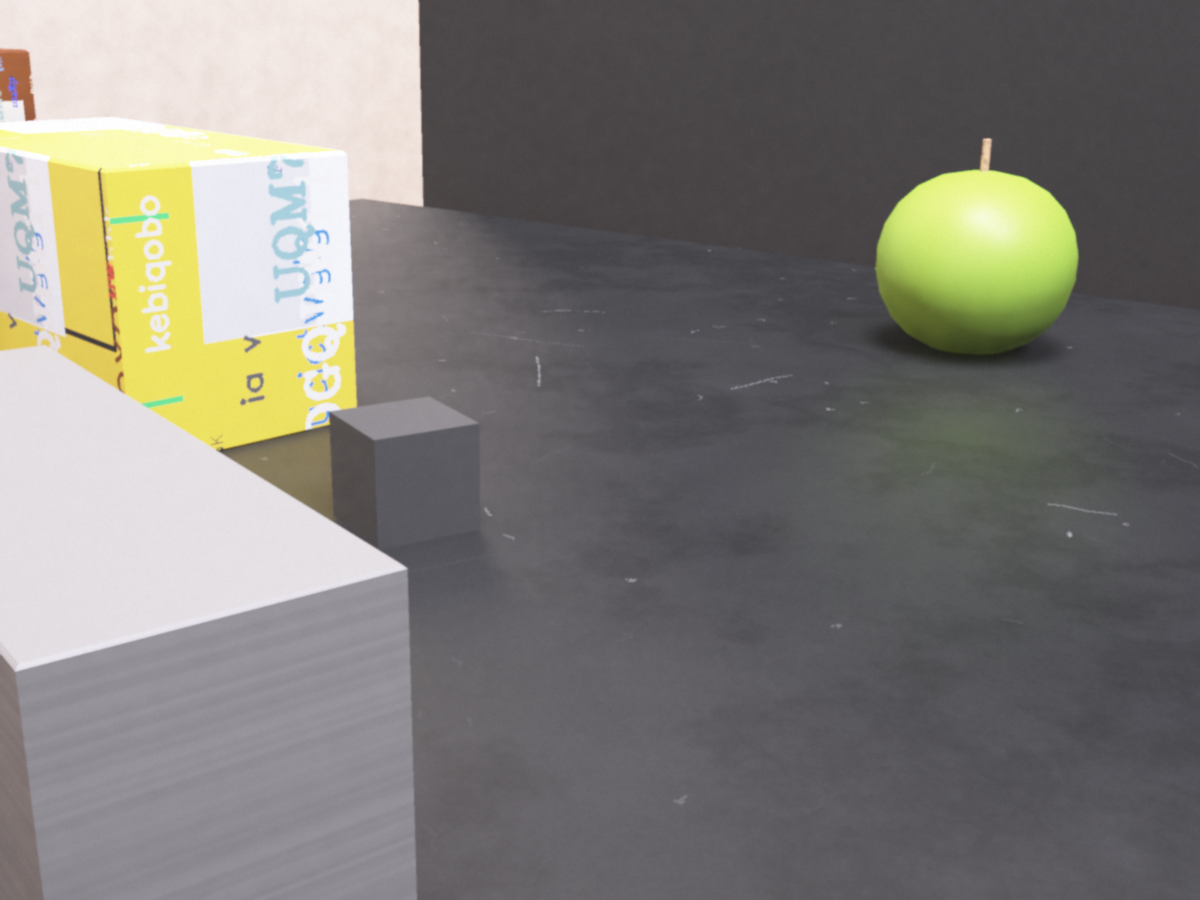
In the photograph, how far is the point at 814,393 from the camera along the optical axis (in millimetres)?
404

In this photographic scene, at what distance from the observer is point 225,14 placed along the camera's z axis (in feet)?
11.539

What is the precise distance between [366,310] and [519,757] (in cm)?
31.7

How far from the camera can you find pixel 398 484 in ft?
0.926

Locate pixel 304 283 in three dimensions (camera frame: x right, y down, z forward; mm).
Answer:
(-74, -42, 349)

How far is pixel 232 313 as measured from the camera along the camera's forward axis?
1.103 ft

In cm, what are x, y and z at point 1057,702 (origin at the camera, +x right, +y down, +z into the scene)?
(7.5, 4.1, 22.6)

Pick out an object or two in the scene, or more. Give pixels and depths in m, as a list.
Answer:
- block (405, 471): 0.282 m

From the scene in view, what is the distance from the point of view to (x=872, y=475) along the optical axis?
0.334 m

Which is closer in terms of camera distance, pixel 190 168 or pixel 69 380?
pixel 69 380

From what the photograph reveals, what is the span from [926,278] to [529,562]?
0.661 feet

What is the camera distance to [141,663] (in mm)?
121

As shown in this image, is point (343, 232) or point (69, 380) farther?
point (343, 232)

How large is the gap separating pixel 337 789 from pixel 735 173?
59.8 centimetres

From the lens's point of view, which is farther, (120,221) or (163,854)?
(120,221)

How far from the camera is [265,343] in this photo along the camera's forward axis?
0.345 m

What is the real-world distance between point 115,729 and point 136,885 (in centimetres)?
1.6

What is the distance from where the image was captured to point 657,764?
0.206 m
